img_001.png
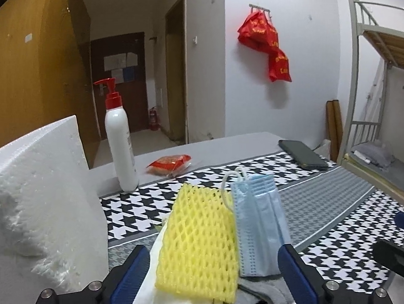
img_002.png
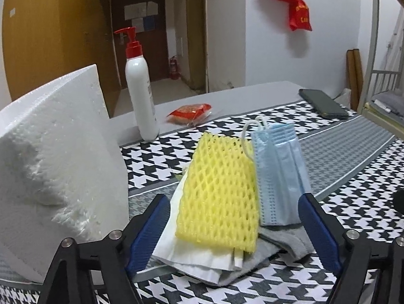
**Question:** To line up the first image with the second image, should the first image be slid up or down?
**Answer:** up

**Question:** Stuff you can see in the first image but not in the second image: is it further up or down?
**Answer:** up

